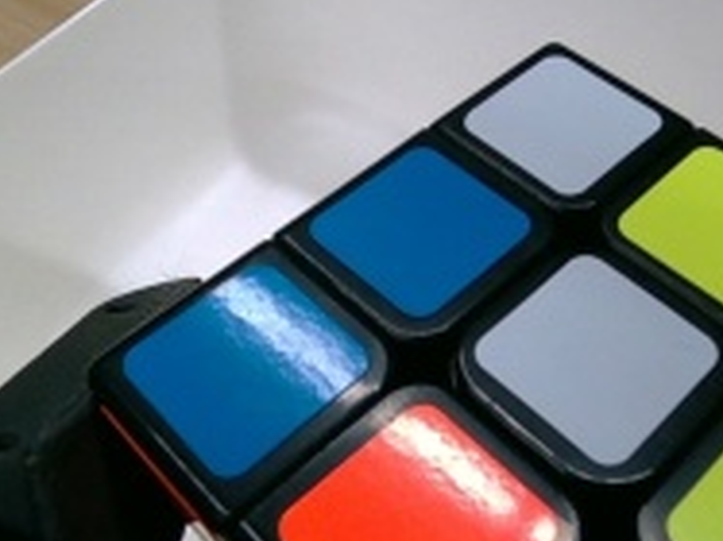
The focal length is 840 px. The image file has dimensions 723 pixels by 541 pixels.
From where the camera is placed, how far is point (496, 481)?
66mm

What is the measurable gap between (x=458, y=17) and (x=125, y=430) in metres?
0.212

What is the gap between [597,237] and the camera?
0.079m

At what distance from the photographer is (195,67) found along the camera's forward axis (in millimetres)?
303

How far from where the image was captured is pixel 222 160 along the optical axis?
0.325 m

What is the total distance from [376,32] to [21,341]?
153 mm

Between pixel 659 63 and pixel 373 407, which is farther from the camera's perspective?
pixel 659 63

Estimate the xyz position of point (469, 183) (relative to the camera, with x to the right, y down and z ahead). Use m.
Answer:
(0.011, -0.009, 0.083)

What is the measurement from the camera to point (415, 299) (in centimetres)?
7.6

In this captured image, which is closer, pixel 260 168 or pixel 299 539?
pixel 299 539

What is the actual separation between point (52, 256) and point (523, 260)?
24.5 centimetres

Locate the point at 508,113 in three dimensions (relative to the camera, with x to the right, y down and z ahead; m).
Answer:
(0.016, -0.016, 0.088)

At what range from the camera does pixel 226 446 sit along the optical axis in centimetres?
7.1

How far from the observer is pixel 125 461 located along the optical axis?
0.082 m

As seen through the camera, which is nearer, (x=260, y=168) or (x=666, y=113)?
(x=666, y=113)

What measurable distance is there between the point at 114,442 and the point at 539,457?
3.9 cm

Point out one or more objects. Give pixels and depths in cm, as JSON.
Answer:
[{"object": "puzzle cube", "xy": [589, 415], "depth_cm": 6.7}]

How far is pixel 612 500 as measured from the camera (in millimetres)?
64
